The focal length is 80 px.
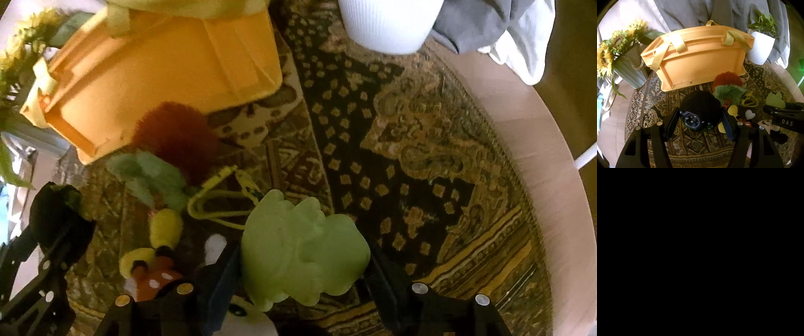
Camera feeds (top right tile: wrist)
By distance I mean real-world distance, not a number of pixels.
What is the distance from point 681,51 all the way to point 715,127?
181mm

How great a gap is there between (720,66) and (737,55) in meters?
0.061

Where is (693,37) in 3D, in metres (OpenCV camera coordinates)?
(-0.025, -0.203, 0.273)

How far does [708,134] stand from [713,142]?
2.3 cm

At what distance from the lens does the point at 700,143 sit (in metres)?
0.142

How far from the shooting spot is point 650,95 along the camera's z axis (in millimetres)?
239

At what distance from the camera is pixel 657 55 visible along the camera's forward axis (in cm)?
13.4

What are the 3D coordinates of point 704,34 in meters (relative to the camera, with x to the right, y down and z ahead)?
(0.019, -0.218, 0.269)

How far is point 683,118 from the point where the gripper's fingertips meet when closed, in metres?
0.046

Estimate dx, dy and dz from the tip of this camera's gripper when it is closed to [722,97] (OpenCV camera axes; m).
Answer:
(0.053, -0.012, 0.046)

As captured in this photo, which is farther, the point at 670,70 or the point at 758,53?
the point at 758,53

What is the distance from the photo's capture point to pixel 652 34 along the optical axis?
0.218 m

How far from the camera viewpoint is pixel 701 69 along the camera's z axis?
0.213 m

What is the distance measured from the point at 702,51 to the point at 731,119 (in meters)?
0.150

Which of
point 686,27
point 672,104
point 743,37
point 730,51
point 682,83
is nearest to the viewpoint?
point 743,37

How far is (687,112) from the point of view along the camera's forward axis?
86 mm

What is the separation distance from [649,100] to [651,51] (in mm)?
167

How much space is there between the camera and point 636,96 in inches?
9.60

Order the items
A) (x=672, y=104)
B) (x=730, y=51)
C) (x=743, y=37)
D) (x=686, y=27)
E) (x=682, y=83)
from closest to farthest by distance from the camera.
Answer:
(x=743, y=37) → (x=730, y=51) → (x=672, y=104) → (x=682, y=83) → (x=686, y=27)

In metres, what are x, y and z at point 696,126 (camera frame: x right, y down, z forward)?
(-0.004, 0.046, 0.086)

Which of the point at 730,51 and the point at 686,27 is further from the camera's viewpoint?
the point at 686,27

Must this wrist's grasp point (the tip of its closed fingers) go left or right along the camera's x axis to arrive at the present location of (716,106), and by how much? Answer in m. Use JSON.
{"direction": "right", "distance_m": 0.021}

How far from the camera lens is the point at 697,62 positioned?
19.1 centimetres

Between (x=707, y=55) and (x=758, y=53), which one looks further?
(x=758, y=53)

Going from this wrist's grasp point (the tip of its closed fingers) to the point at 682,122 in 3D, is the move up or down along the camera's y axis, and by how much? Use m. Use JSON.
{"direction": "down", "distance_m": 0.051}

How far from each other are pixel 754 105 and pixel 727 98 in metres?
0.083

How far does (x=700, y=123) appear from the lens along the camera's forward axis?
0.084 metres
